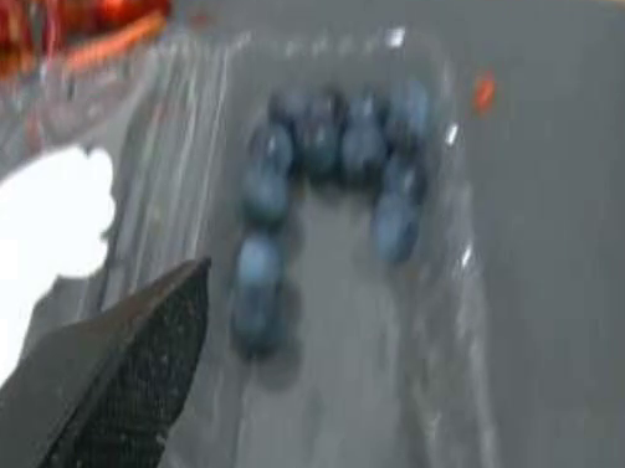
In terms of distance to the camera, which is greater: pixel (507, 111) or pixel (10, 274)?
It's pixel (507, 111).

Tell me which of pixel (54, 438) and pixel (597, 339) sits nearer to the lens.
Pixel (54, 438).

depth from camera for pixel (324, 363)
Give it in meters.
I'd estimate 0.223 m.

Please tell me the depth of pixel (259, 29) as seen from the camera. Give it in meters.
Maybe 0.339 m.

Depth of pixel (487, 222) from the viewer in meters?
About 0.251 m from the camera.

